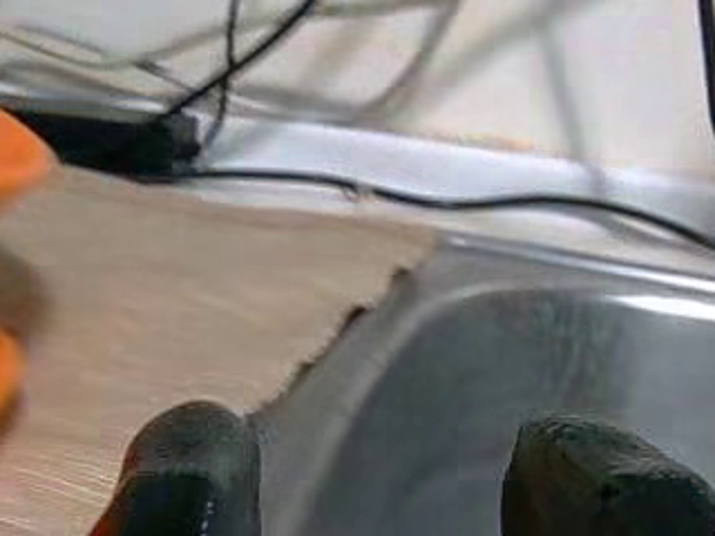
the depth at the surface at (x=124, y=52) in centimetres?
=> I'd say 55.9 centimetres.
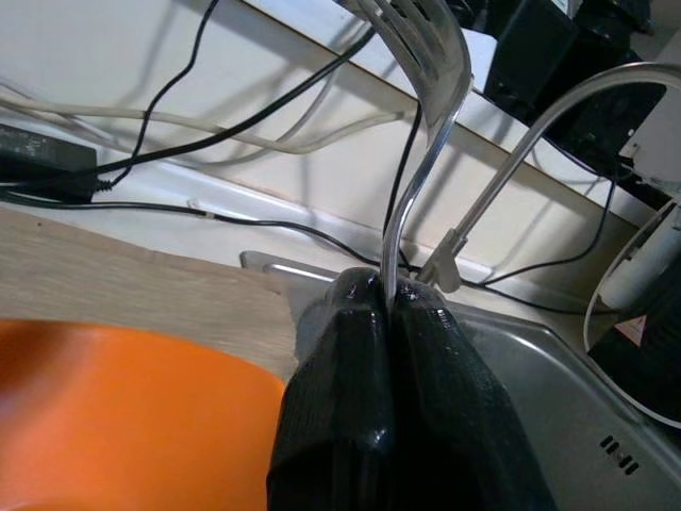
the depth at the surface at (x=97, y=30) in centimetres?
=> I'd say 34.8 centimetres.
